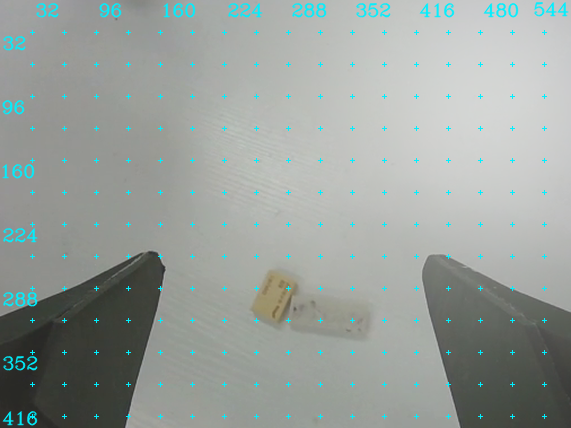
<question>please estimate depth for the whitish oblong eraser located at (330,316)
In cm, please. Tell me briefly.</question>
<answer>Looks like 31.3 cm.</answer>
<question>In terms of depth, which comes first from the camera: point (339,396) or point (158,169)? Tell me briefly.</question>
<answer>Point (339,396), by the look of it.</answer>
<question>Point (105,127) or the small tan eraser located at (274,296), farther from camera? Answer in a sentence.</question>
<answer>Point (105,127) lies farther out.</answer>
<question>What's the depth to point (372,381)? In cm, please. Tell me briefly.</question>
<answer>30.6 cm, roughly.</answer>
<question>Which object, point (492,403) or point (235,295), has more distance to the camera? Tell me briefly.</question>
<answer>Point (235,295), I'd say.</answer>
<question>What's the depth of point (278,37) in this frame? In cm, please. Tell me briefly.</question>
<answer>Roughly 38.4 cm.</answer>
